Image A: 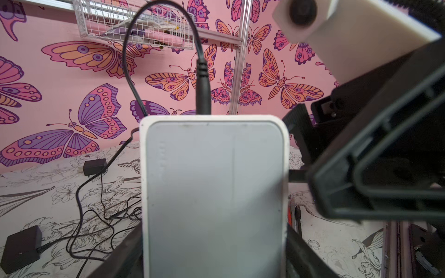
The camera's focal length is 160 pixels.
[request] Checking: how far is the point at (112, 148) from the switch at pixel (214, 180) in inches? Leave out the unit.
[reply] 23.6
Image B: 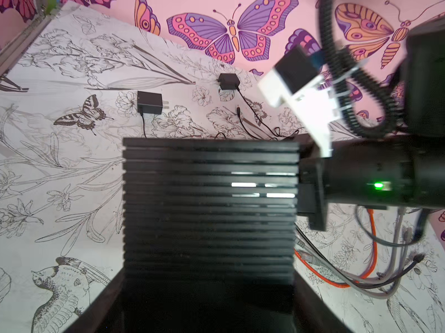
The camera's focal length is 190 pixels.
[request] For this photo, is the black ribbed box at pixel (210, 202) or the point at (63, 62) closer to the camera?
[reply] black ribbed box at pixel (210, 202)
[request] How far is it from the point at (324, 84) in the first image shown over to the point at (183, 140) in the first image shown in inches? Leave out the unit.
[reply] 28.4
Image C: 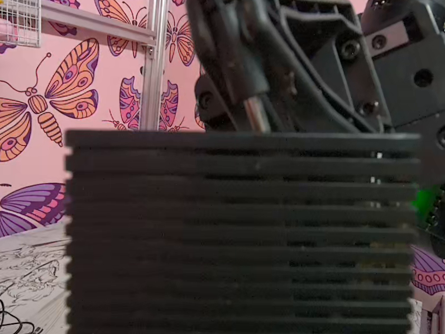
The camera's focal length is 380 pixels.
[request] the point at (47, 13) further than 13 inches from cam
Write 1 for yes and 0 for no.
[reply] 1
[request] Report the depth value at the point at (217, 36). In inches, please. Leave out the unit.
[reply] 3.2
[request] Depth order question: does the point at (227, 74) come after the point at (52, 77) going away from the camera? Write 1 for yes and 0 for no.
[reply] 0
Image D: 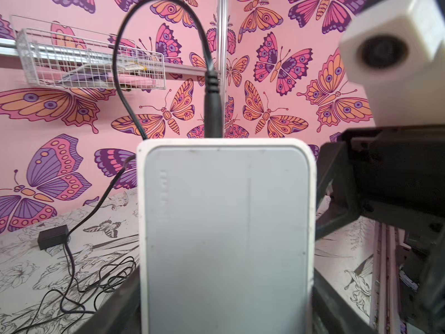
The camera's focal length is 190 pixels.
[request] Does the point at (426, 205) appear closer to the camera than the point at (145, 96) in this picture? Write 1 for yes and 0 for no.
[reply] 1
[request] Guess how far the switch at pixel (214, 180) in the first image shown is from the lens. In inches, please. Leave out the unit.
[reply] 3.0
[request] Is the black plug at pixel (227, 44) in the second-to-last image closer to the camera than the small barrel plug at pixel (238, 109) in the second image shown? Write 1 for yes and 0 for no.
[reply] 1
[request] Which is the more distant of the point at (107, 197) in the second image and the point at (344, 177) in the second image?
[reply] point at (107, 197) in the second image
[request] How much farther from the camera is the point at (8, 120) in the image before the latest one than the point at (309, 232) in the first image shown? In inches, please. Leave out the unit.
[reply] 14.3
